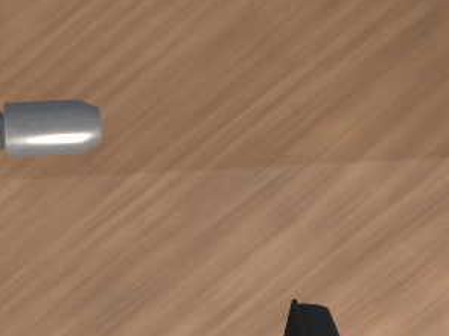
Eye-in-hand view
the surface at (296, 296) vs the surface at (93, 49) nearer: The surface at (93, 49).
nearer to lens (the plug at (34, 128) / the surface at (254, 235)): The plug at (34, 128).
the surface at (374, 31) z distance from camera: 10.2 inches.
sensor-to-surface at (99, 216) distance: 9.7 inches.
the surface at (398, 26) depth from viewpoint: 10.2 inches.
